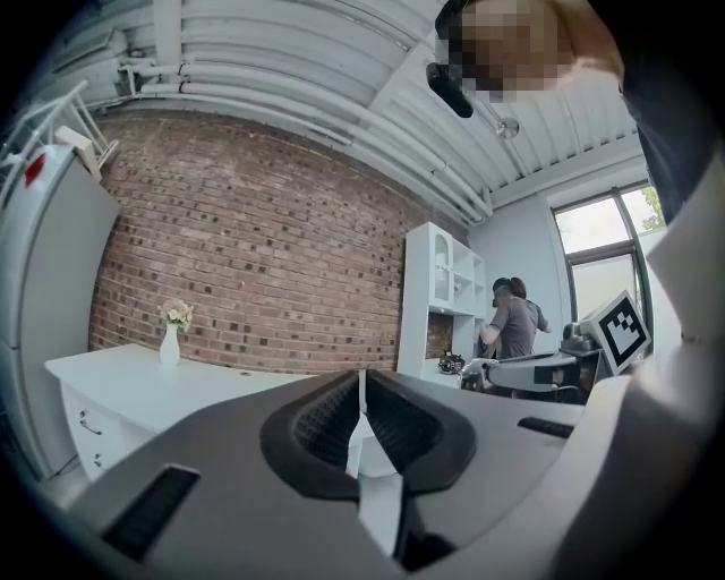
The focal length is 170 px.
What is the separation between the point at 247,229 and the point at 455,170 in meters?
2.37

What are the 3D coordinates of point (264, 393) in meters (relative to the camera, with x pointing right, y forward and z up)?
(-0.044, 0.064, -0.048)

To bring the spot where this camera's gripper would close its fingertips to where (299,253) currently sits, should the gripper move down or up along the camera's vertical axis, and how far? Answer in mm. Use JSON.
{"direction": "up", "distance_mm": 281}

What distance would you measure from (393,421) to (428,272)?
125.6 centimetres

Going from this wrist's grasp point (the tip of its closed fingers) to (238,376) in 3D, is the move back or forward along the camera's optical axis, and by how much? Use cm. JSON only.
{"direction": "forward", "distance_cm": 60.3}

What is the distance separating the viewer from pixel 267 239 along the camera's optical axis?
3.283 ft

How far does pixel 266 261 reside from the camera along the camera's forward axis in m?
0.98

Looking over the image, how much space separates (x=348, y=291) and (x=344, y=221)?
0.56 metres

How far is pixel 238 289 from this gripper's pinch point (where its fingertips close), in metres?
1.06

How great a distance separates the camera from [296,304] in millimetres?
1040

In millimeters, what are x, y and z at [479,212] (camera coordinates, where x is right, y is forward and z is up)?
(1623, 1987, 1035)

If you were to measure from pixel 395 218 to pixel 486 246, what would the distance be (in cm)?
143.3

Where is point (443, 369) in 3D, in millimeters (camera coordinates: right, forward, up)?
(672, 1260, -683)

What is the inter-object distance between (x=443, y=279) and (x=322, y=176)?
1.30m

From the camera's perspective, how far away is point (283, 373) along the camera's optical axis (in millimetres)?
933

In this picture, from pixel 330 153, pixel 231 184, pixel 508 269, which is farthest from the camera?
pixel 508 269

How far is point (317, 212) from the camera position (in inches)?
47.20

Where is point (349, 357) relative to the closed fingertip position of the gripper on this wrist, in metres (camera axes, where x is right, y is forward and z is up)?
(-0.097, 1.056, -0.446)

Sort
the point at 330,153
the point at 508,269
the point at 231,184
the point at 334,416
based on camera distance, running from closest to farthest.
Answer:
the point at 334,416
the point at 231,184
the point at 330,153
the point at 508,269

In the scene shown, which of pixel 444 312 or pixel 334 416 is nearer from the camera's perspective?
pixel 334 416

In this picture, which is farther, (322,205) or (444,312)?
(444,312)

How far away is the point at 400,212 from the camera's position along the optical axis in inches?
64.73

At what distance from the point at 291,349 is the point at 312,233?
786 millimetres

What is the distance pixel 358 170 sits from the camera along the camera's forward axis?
1466 millimetres

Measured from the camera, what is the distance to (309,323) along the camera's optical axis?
3.490ft

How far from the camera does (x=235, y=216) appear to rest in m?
0.91

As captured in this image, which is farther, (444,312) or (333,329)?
(444,312)
